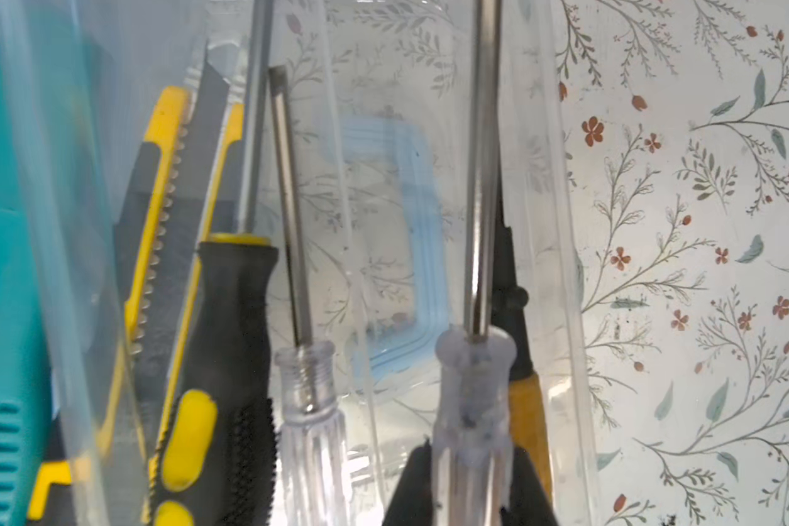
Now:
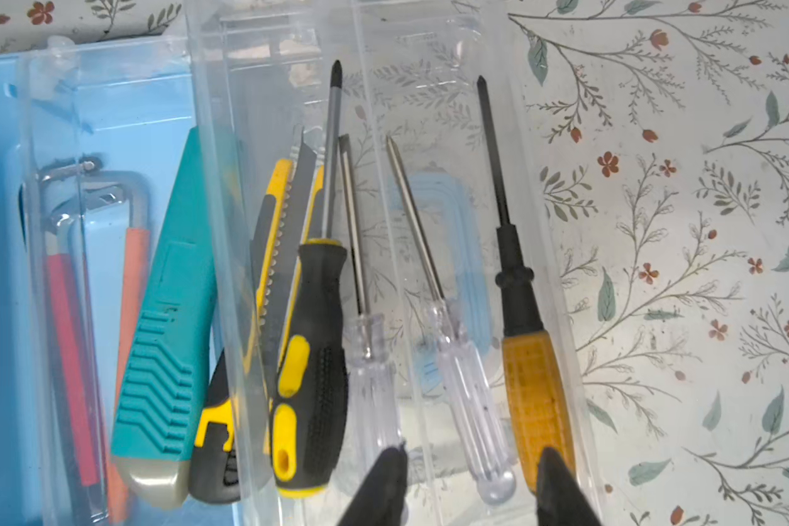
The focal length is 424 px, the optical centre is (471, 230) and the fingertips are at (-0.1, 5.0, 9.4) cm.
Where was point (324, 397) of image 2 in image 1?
[240, 486]
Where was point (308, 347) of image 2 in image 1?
[213, 410]
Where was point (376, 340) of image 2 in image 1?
[322, 389]
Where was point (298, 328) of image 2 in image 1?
[198, 378]
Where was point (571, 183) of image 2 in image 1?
[550, 150]
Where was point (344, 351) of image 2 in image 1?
[272, 401]
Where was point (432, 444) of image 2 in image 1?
[382, 445]
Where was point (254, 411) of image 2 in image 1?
[120, 470]
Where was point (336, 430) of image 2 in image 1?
[257, 524]
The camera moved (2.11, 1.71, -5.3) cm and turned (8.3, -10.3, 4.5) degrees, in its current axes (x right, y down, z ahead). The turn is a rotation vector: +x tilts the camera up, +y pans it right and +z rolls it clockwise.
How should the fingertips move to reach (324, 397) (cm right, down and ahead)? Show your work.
In image 1: (240, 486)
Lens distortion: small
With the camera's turn undone = (240, 486) rotated by (-8.3, 10.3, -4.5) degrees = (336, 569)
Disparity in y = 569 − 397 = 172 px
Pixels from centre = 569 − 230 = 339 px
Depth = (focal length × move down − pixels from centre × move ahead) / disparity = (424 × 1.71 − 339 × (-5.3)) / 172 = (725.04 − (-1796.7)) / 172 = 2521.74 / 172 = 14.7 cm
Right of the camera ≈ -5.1 cm
Down from the camera ≈ 5.4 cm
Offset = (right, down, depth) − fingertips = (-5.1, 5.4, 14.7) − (-0.1, 5.0, 9.4) = (-5.0, 0.4, 5.3) cm
Between the fingers? no
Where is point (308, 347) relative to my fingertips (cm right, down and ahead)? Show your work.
In image 1: (213, 410)
Lens distortion: small
With the camera's turn undone = (213, 410) rotated by (-8.3, 10.3, -4.5) degrees = (310, 485)
Disparity in y = 485 − 347 = 138 px
Pixels from centre = 485 − 230 = 255 px
Depth = (focal length × move down − pixels from centre × move ahead) / disparity = (424 × 1.71 − 255 × (-5.3)) / 138 = (725.04 − (-1351.5)) / 138 = 2076.54 / 138 = 15.0 cm
Right of the camera ≈ -5.8 cm
Down from the camera ≈ 3.9 cm
Offset = (right, down, depth) − fingertips = (-5.8, 3.9, 15.0) − (-0.1, 5.0, 9.4) = (-5.7, -1.1, 5.6) cm
Between the fingers? no
